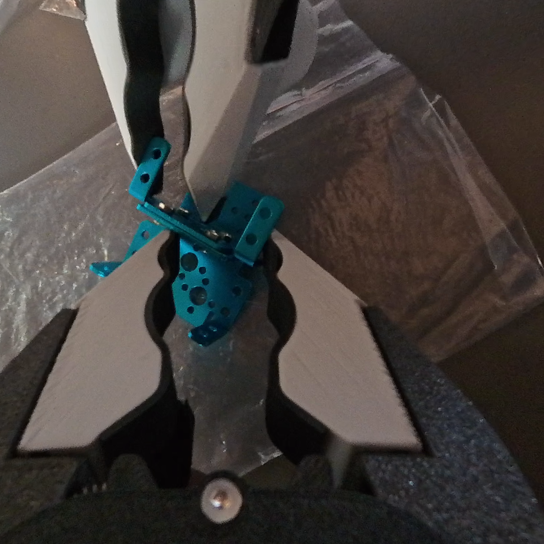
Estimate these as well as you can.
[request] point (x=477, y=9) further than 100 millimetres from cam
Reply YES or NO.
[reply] YES.
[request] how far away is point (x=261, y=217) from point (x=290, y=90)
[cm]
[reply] 8.8 centimetres.
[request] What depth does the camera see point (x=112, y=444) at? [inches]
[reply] 2.4 inches.
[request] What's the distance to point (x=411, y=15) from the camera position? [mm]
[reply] 184 millimetres.
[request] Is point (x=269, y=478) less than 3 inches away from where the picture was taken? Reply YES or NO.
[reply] NO.
